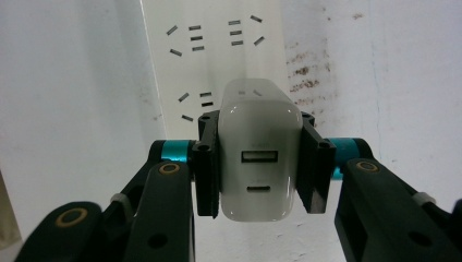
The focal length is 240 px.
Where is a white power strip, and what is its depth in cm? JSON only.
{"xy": [216, 38], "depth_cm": 15.0}
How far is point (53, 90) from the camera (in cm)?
17.3
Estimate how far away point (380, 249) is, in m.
0.05
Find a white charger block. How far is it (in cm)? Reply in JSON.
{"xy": [260, 122], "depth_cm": 8.7}
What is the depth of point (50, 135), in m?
0.18
